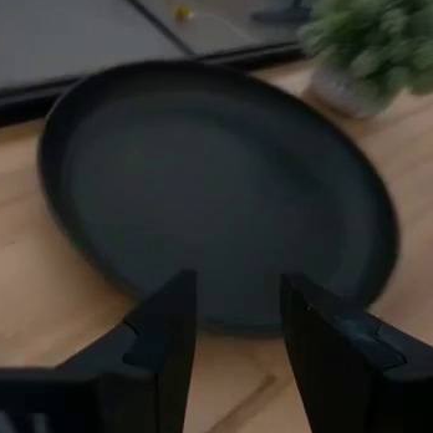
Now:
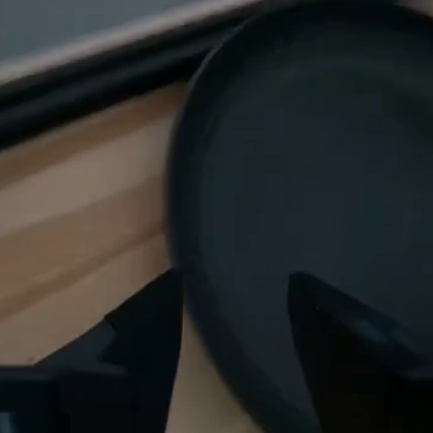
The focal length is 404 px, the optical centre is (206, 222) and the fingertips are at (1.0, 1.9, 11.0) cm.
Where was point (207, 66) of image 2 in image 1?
[63, 99]
